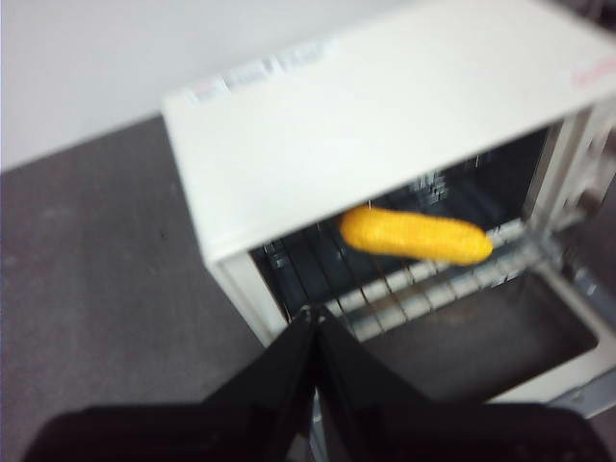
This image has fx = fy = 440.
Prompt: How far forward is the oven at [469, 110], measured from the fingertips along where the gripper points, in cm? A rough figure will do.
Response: 23cm

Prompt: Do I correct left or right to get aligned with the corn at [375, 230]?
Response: right

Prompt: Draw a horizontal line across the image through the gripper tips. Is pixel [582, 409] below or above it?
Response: below

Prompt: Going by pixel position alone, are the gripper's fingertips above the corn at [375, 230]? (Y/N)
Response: N

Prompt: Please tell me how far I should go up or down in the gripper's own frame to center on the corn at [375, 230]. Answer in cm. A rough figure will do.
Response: down by 5cm

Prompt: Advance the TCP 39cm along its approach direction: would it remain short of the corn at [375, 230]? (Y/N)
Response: N

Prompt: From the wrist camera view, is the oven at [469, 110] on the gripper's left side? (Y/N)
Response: N

